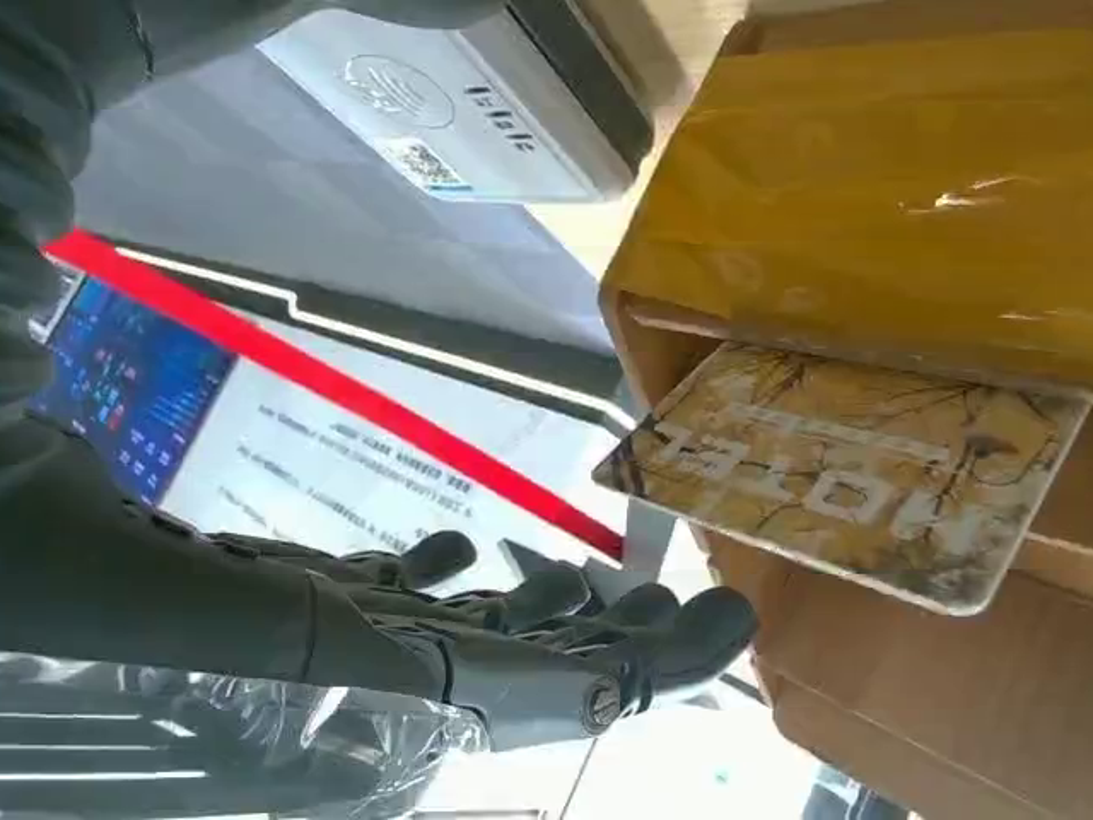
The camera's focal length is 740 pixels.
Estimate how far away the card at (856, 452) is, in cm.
10.4
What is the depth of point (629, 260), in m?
0.14
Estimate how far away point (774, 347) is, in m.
0.12
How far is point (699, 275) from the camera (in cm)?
13.2
